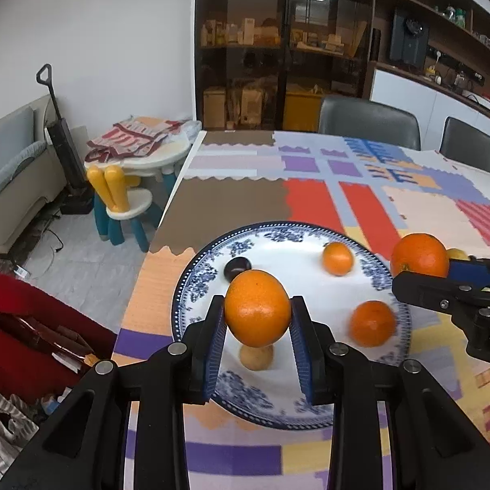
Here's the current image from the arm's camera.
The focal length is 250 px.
If the true camera distance of the small mandarin located at (337, 258) were mistakenly recorded as the distance of the small tan fruit located at (256, 356), would the recorded value for the small tan fruit located at (256, 356) be too low or too high?
too high
From the camera's view, which of the two is not the leftmost: the small tan fruit located at (256, 356) or the small mandarin located at (337, 258)?
the small mandarin
In image coordinates where y increases downward, which object has the bigger y value: the small mandarin located at (337, 258) or the small tan fruit located at (256, 356)?
the small tan fruit
With a depth crop keeping only points closer than some threshold, which of the small mandarin located at (337, 258) or the small tan fruit located at (256, 356) could be kept while the other is removed?
the small tan fruit
If the small mandarin located at (337, 258) is towed to the right on screen, is it being pulled toward the small tan fruit located at (256, 356)?
no
Treating the picture as a map oriented with south at the top, which is further south: the small tan fruit located at (256, 356) or the small mandarin located at (337, 258)?
the small mandarin
